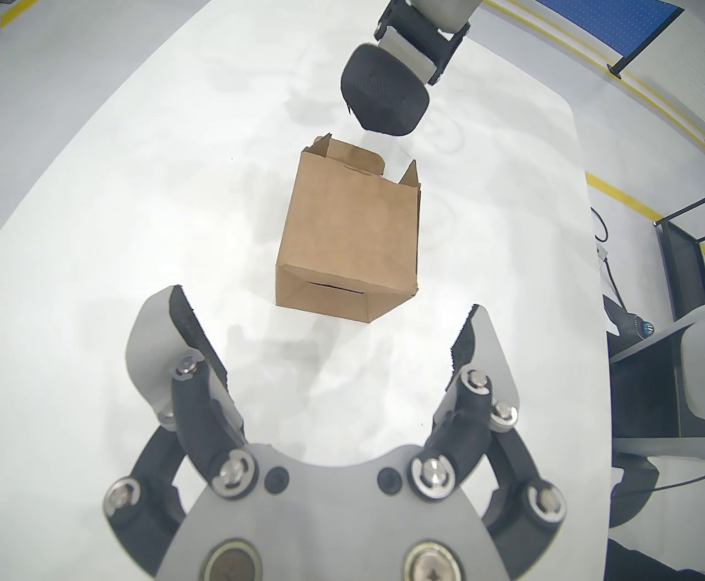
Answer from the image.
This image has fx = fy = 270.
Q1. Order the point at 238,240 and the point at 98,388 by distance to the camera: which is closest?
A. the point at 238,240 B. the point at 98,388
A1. B. the point at 98,388

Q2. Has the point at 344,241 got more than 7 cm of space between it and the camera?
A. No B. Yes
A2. B. Yes

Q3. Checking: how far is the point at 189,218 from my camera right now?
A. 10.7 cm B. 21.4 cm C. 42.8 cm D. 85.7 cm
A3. B. 21.4 cm

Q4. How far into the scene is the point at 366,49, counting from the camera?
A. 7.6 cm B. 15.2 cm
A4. B. 15.2 cm

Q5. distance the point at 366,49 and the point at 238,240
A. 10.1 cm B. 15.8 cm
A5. B. 15.8 cm

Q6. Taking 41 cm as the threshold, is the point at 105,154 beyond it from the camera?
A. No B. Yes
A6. A. No

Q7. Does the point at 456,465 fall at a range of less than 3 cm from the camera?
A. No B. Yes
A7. A. No

